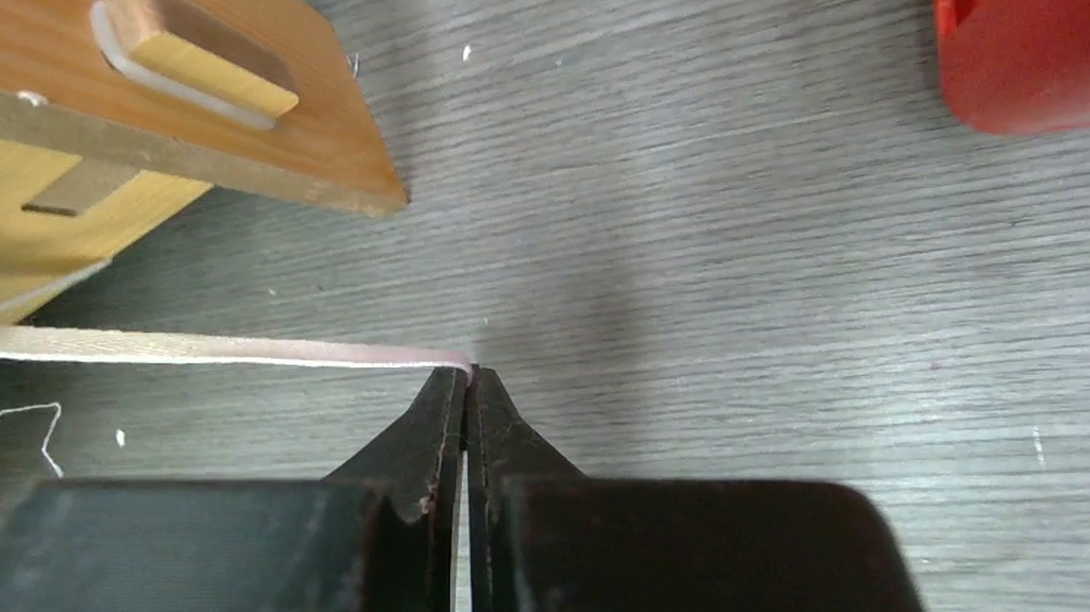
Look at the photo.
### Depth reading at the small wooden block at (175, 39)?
Roughly 9.3 centimeters.

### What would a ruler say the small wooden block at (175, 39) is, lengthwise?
Roughly 3.6 centimeters.

